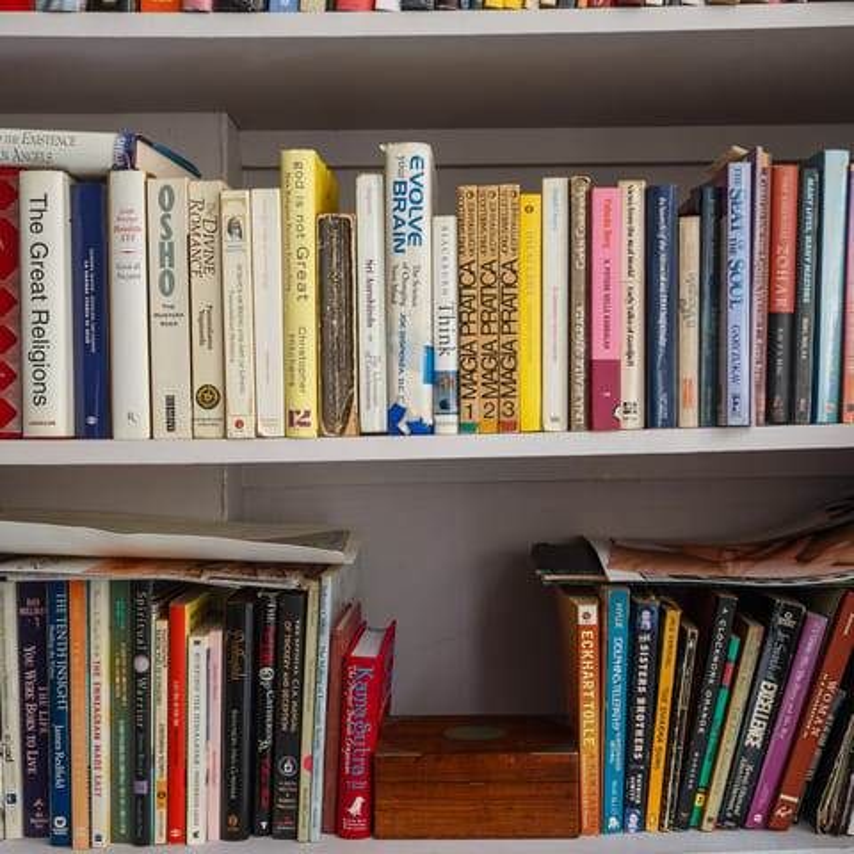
The pink book at (605, 308) has a depth from the camera of 121 centimetres.
Looking through the camera, the yellow book at (303, 283) is about 121 centimetres away.
From one end to the other, the blue book at (828, 281) is roughly 22 centimetres.
The longest measurement of the orange book at (582, 694) is around 21 centimetres.
